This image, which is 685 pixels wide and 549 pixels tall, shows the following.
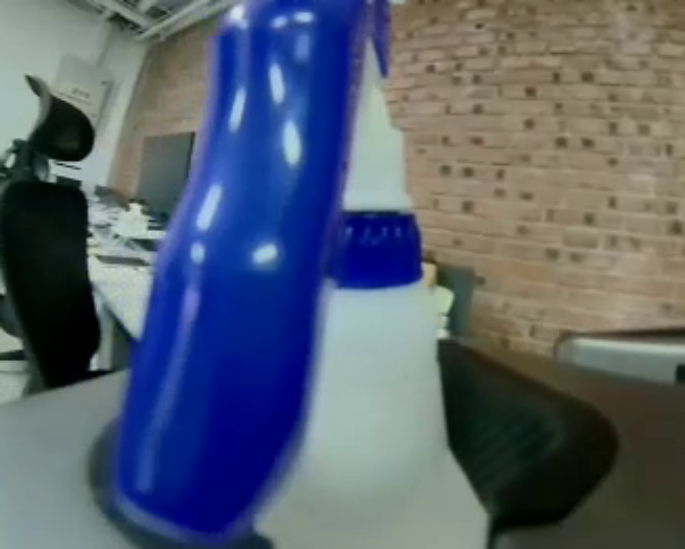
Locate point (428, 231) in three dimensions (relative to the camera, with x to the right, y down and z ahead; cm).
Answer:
(28.1, -13.4, 101.1)

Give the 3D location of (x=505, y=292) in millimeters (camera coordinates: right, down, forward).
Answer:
(485, 70, 906)

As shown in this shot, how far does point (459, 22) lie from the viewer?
879 mm

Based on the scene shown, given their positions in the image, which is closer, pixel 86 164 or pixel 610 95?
pixel 610 95

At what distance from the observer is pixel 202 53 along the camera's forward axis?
1649 millimetres

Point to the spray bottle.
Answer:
[373, 512]

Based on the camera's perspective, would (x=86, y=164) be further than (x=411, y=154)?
Yes

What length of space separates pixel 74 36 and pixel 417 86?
2764 millimetres

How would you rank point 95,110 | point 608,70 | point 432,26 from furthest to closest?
point 95,110 > point 432,26 > point 608,70

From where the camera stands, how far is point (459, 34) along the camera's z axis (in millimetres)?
886

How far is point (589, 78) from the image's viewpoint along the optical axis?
27.77 inches

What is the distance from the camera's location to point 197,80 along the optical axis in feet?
5.432

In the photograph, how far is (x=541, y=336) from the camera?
86.1cm

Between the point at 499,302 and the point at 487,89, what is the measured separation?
2.289 ft

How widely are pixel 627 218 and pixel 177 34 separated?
2.993m

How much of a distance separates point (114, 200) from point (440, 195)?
2.358 m

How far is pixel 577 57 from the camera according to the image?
0.710 m

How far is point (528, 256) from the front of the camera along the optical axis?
34.13 inches
